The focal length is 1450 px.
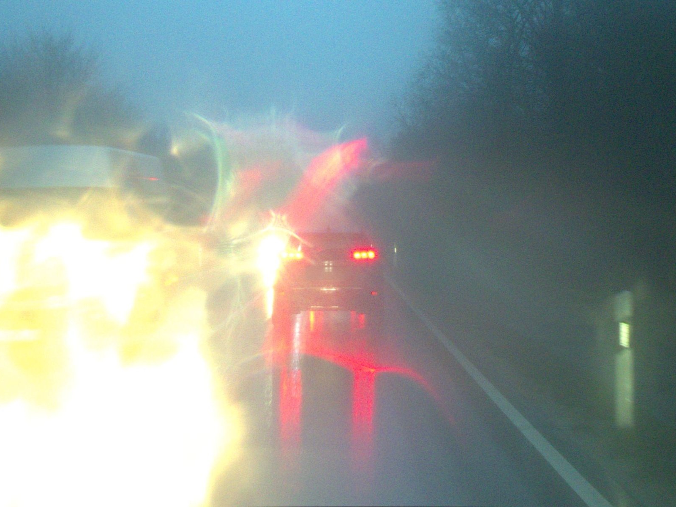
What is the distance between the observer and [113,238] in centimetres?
1747

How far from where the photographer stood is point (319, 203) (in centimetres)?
2129

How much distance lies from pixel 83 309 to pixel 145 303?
828 mm

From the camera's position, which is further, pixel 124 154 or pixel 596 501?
pixel 124 154

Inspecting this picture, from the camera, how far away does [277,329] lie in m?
21.2

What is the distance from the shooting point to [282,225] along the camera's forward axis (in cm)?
2135

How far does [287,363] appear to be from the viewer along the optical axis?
2130cm

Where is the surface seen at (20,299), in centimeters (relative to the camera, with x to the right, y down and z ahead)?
(-372, 54, 1704)

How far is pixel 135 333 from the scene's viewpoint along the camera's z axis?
17.5 metres

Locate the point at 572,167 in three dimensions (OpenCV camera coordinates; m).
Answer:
(9.98, -3.64, 61.42)

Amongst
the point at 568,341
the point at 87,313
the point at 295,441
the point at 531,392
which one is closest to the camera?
the point at 568,341

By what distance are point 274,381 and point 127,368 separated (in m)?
4.54

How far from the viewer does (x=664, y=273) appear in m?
11.2

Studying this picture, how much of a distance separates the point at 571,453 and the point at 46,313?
8.56m

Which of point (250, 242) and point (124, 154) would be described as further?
point (250, 242)

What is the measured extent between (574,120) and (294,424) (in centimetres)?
4250

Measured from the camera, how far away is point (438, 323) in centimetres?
2129

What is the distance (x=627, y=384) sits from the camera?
11.1m

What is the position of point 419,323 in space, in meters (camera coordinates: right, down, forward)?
(1.20, 1.02, 21.31)

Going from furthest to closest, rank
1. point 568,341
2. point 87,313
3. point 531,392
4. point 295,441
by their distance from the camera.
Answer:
point 295,441 > point 87,313 > point 531,392 > point 568,341

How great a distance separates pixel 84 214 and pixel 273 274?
3524 millimetres

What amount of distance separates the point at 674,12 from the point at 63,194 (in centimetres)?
2718

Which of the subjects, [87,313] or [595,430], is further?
[87,313]
